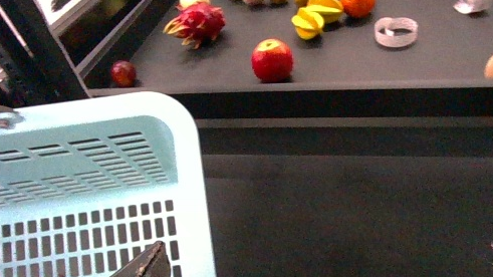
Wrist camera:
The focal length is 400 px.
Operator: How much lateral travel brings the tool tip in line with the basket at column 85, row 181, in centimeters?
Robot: Left by 21.7 centimeters.
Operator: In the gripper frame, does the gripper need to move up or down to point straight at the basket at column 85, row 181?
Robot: Down.
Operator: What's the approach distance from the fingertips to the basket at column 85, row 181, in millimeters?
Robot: About 263 millimeters.
